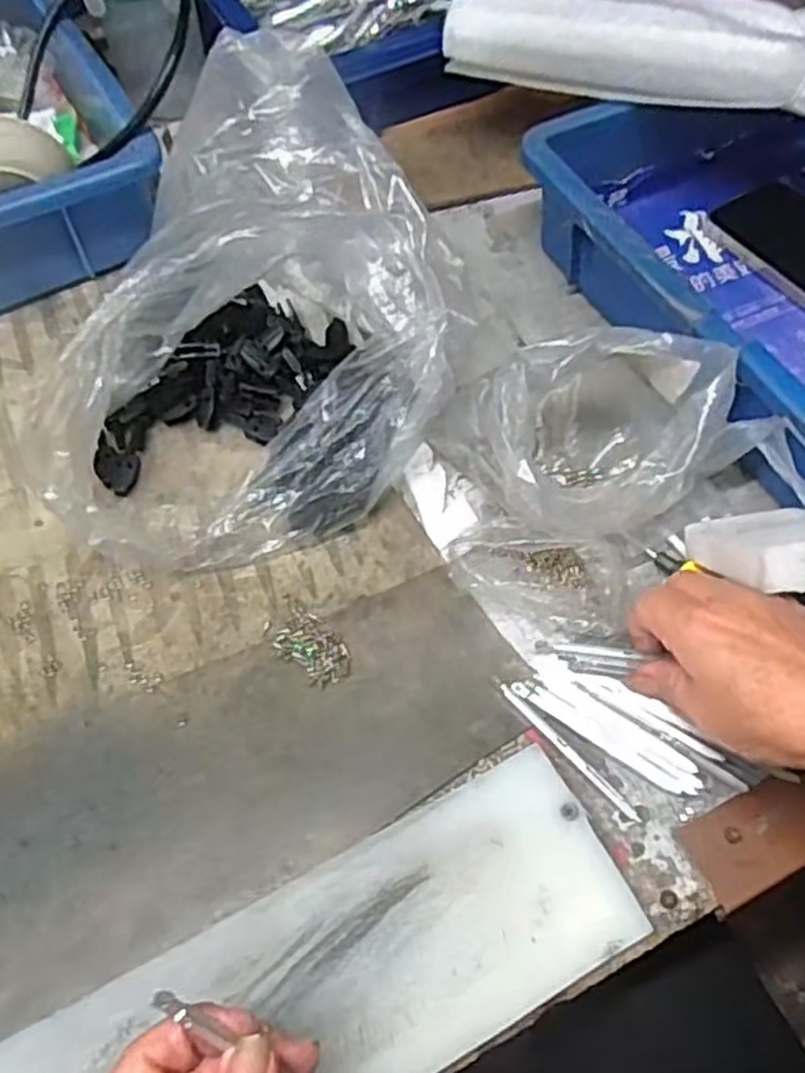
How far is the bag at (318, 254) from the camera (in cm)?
44.6
